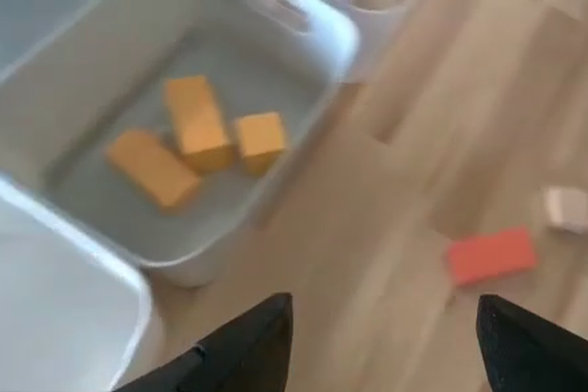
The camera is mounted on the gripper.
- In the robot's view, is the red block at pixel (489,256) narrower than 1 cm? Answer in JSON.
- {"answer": false}
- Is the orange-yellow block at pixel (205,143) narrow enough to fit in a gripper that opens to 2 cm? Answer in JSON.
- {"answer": false}
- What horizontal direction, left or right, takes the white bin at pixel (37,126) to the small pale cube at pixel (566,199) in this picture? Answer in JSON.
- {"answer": "right"}
